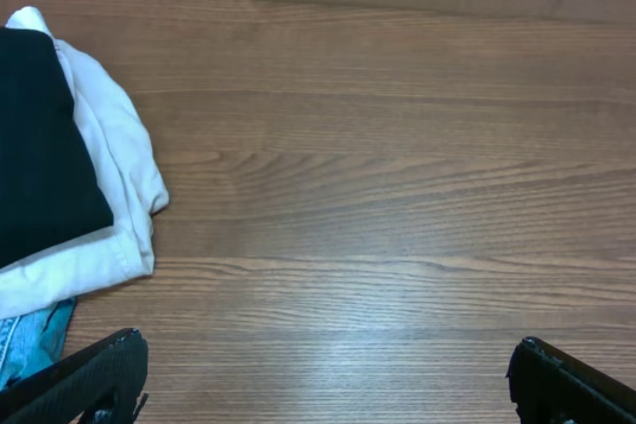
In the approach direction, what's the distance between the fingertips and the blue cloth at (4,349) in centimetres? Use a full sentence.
The forward distance from the fingertips along the gripper's axis to the blue cloth is 14.7 cm.
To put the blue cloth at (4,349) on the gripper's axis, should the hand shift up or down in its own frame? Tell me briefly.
Shift down.
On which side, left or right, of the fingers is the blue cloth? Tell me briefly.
The blue cloth lies to the gripper's left.
